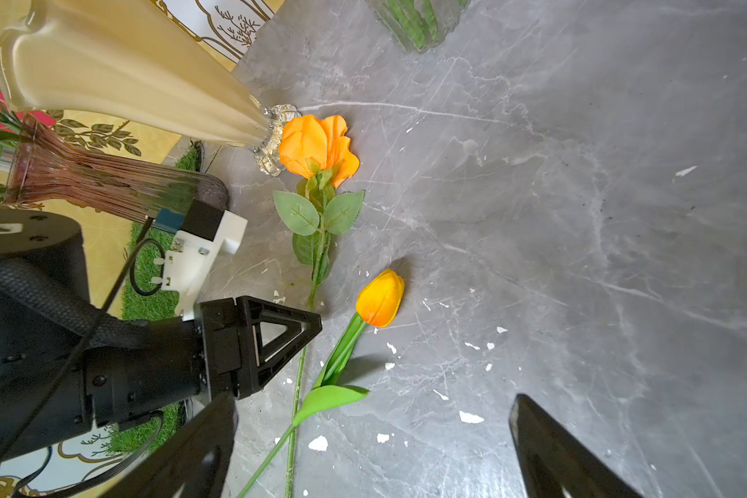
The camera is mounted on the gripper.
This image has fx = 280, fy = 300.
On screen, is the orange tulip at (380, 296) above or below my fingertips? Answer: Above.
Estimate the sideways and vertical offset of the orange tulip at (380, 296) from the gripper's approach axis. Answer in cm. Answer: 0.8 centimetres to the right and 4.8 centimetres down.
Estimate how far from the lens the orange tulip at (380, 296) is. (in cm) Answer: 22.8 centimetres.
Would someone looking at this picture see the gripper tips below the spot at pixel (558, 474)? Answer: No.
